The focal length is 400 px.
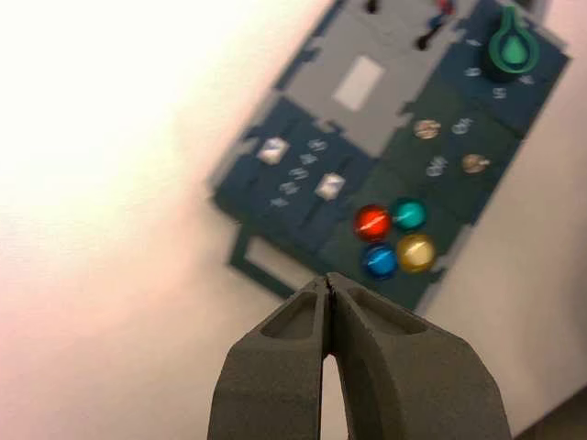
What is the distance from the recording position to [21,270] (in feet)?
1.255

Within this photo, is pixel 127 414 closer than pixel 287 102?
No

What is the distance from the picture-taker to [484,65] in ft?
1.169

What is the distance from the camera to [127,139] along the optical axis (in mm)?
402

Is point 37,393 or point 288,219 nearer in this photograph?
point 288,219

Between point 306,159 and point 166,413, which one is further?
point 166,413

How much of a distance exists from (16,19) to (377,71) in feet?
1.175

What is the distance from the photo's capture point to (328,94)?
342mm

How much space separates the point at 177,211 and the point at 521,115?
13.49 inches

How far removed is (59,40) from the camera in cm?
39.9

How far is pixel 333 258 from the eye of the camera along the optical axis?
1.090ft

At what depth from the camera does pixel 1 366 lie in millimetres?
375

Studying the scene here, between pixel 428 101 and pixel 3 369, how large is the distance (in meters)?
0.467

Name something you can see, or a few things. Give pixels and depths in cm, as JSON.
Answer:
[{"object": "blue button", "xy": [380, 261], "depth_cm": 32.7}, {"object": "box", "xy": [369, 84], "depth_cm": 34.8}]

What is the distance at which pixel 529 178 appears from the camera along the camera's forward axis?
0.454 m

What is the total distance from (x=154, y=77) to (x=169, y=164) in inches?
3.60

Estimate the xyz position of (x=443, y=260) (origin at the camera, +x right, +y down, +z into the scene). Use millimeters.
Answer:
(132, 36, 346)

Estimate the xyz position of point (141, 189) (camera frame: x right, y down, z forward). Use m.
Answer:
(-0.152, -0.031, 0.401)
